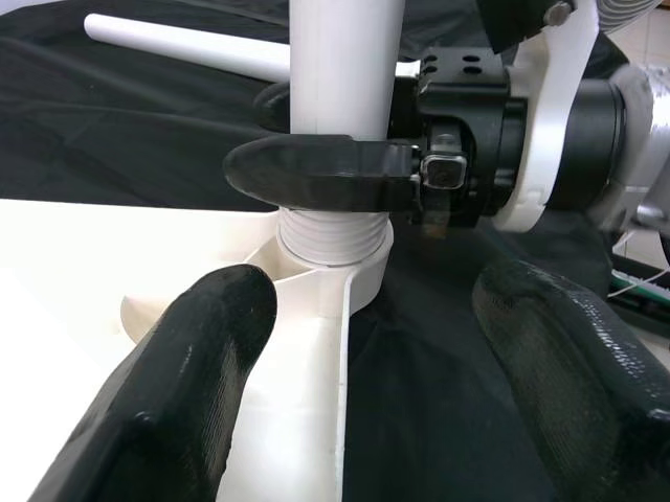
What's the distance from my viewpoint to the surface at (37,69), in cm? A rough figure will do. About 46 centimeters from the camera.
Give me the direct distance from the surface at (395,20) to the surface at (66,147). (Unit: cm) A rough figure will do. That's roughly 33 centimeters.
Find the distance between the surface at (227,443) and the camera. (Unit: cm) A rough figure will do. Depth: 7 centimeters.
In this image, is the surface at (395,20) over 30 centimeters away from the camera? No
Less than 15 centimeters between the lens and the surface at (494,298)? Yes
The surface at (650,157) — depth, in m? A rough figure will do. That's 0.13 meters.
